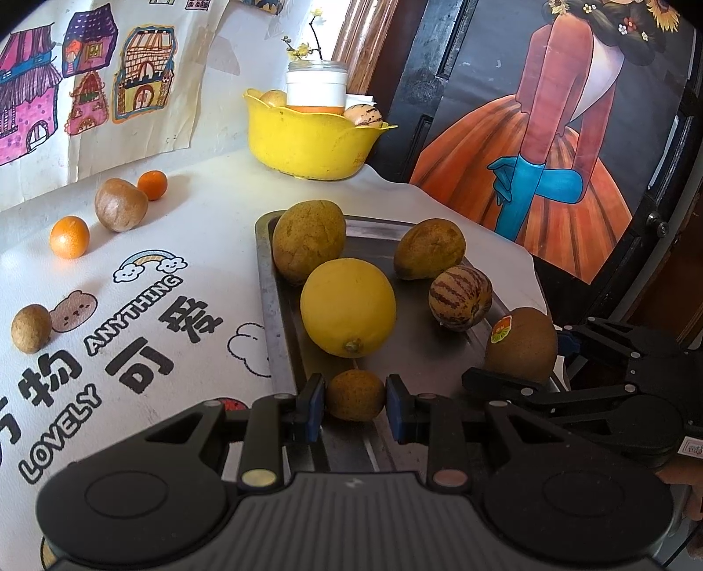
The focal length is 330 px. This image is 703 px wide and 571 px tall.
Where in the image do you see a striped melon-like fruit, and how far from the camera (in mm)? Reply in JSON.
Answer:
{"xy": [460, 298], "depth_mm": 223}

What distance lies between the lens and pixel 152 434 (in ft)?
0.226

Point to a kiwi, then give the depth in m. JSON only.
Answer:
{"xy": [521, 352], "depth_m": 0.177}

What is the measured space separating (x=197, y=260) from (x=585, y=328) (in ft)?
0.976

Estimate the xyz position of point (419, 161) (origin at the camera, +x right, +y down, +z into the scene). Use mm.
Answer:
(157, -339, 713)

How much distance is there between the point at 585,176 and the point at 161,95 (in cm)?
86.5

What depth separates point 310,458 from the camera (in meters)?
0.128

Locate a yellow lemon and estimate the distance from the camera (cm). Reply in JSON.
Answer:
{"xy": [347, 305], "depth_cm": 17.1}

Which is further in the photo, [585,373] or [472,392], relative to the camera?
[585,373]

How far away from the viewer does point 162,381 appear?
0.146 m

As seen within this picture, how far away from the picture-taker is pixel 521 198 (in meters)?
0.695

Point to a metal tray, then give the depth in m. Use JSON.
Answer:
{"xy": [266, 280], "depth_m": 0.214}

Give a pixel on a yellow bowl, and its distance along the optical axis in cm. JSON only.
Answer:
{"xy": [308, 140], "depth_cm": 35.2}

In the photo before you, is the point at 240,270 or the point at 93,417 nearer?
the point at 93,417

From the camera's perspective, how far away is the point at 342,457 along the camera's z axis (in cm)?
14.7

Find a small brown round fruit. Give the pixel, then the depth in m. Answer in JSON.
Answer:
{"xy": [355, 395], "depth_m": 0.138}

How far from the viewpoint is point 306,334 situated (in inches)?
7.99

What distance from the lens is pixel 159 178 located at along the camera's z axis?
268 millimetres

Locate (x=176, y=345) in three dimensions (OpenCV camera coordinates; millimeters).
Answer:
(-101, 24, 166)

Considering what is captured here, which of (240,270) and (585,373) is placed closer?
(240,270)

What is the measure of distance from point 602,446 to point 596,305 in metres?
0.931

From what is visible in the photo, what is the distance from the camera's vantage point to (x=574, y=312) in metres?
0.825

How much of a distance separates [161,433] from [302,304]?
0.394 ft
